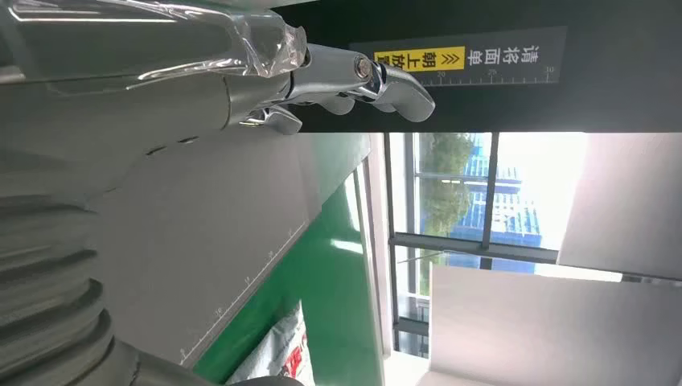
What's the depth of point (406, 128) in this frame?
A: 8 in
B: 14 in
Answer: B
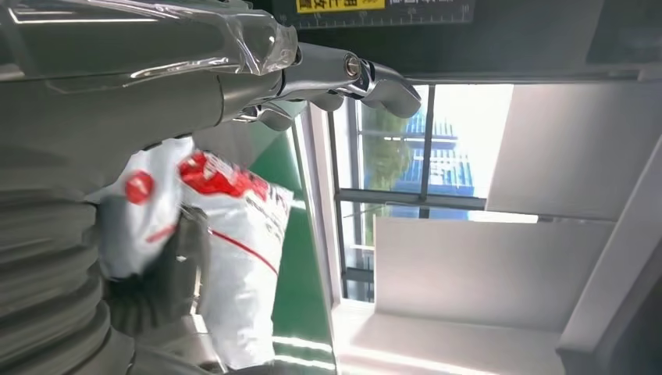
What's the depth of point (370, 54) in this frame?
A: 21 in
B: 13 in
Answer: B
